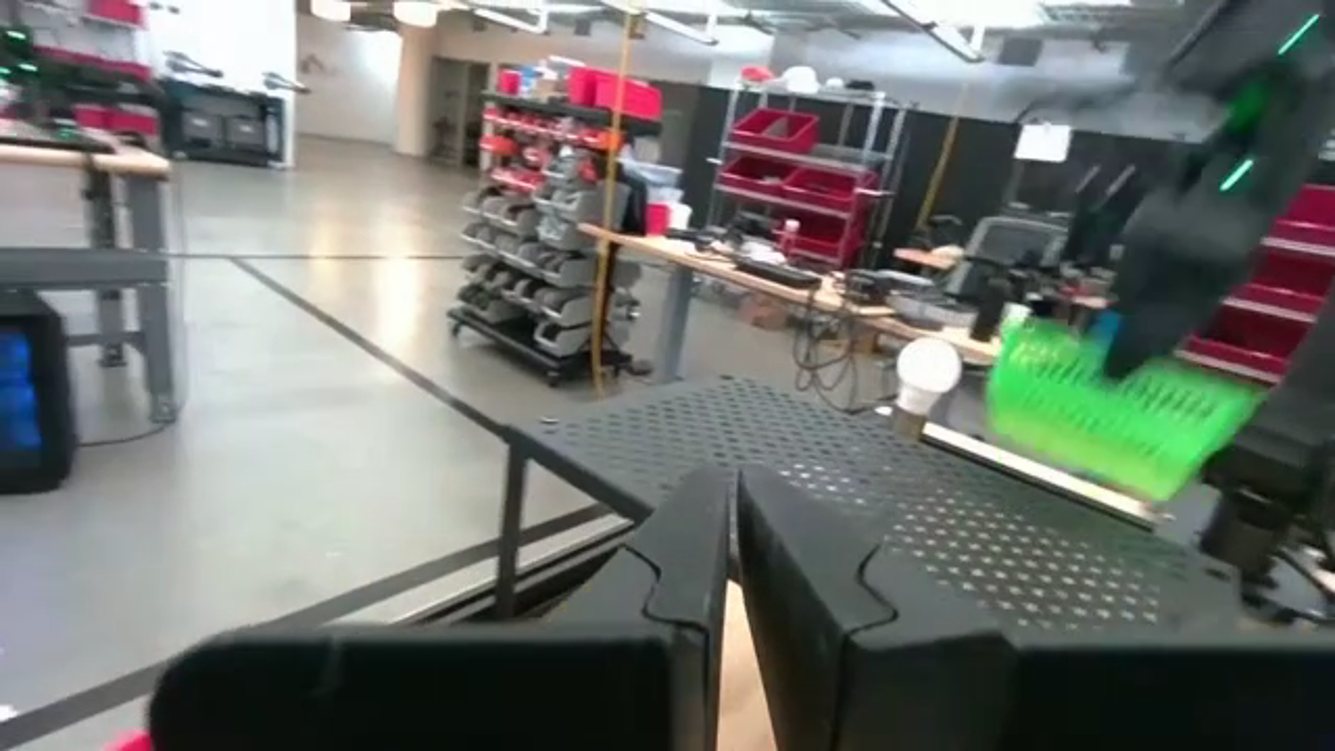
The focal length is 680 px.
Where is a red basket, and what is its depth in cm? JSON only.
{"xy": [772, 128], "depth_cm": 504.6}
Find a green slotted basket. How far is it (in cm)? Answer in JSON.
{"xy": [1137, 428], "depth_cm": 45.0}
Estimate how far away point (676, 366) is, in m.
3.089
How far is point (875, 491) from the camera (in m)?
0.353
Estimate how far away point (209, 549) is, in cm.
169.0
